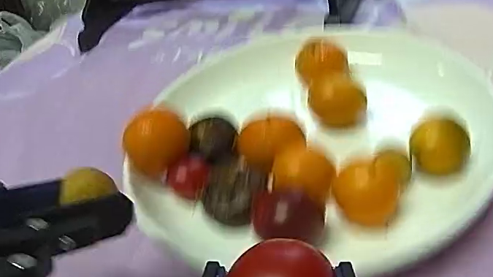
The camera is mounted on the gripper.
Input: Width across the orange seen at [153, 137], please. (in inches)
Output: 1.7 inches, roughly.
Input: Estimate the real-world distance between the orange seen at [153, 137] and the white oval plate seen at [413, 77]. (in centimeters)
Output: Roughly 20.0 centimeters in a straight line.
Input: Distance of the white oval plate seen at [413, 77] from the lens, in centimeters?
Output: Roughly 33.6 centimeters from the viewpoint.
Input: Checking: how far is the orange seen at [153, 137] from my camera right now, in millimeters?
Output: Looks like 271 millimeters.
